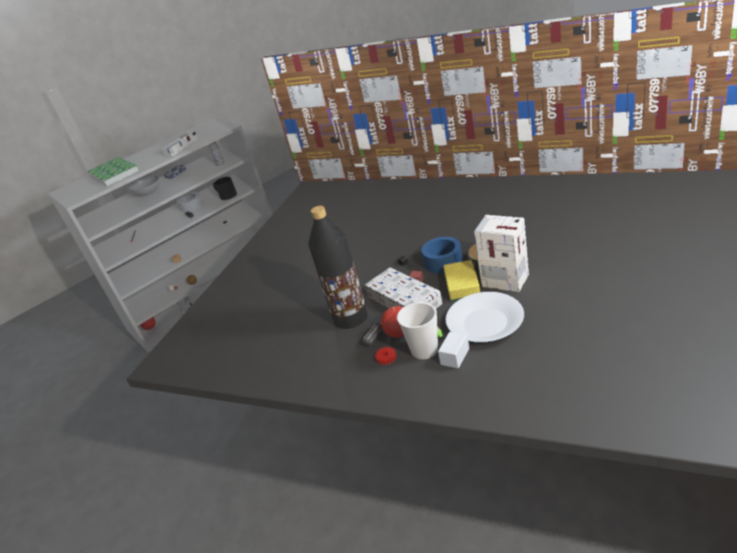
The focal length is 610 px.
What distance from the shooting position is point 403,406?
1237 mm

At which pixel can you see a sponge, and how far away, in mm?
(461, 280), 1480 mm

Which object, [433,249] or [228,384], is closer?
[228,384]

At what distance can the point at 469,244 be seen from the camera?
5.461 ft

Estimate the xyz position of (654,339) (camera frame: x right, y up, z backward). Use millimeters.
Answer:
(581, -128, -1237)

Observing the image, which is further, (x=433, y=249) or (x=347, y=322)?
(x=433, y=249)

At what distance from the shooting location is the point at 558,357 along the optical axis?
4.118 feet

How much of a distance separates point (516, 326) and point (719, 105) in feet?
2.83

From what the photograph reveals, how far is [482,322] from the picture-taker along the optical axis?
1.39m

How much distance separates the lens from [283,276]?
5.715 feet

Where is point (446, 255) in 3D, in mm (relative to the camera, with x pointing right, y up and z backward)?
(199, 53, -1559)

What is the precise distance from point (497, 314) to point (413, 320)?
203 mm

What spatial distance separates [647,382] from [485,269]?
0.45 m

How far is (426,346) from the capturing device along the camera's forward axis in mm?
1310

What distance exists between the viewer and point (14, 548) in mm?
2088

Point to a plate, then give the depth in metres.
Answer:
(485,316), 1.402 metres

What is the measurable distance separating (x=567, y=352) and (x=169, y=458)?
5.311 ft

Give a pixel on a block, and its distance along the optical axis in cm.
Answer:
(453, 349), 128.1 cm

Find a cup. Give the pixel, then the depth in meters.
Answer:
[422,335], 1.286 meters

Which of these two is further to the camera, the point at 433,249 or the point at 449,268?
the point at 433,249

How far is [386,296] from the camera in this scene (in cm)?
148.8
